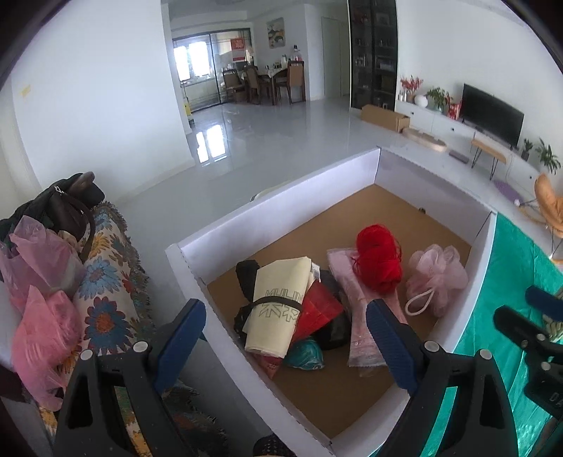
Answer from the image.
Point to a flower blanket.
106,281

